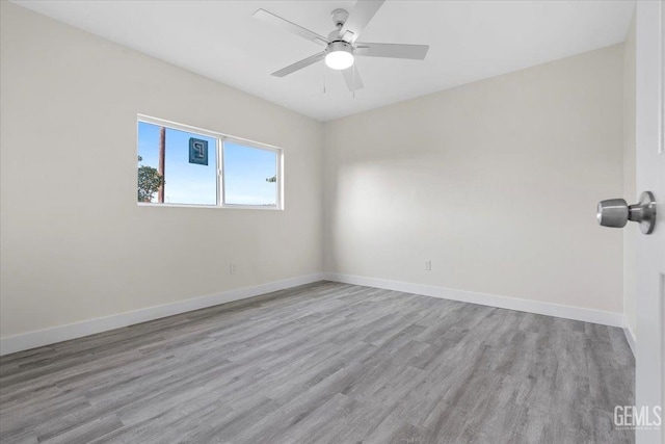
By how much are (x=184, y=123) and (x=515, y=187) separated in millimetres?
3891

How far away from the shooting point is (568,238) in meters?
3.06

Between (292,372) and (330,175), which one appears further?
(330,175)

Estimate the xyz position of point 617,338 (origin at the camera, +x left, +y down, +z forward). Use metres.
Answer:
(-2.47, 1.01, 2.53)

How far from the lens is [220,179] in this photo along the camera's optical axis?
12.5 ft

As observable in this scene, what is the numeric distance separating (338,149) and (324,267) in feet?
6.87

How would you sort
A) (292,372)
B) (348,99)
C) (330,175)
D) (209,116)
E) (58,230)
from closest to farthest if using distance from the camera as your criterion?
(292,372), (58,230), (209,116), (348,99), (330,175)

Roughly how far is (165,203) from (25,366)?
174 centimetres

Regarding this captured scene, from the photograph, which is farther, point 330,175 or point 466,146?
point 330,175

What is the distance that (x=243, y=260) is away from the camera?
12.9ft

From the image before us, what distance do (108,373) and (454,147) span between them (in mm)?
4136

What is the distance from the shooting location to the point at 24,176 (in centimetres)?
235

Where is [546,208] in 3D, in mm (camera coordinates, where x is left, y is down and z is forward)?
(-2337, -148, 3189)

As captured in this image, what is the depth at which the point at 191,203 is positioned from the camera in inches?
138

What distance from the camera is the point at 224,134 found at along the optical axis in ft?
12.3

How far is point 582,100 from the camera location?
300cm

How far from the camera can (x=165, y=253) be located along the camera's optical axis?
10.4 ft

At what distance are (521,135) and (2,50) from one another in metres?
4.84

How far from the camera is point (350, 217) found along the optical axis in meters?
4.88

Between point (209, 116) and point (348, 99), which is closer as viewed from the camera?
point (209, 116)

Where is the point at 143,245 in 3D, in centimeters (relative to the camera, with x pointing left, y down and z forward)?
(196, 25, 303)

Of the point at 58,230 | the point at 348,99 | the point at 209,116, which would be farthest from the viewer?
the point at 348,99

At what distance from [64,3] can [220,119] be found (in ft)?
5.26
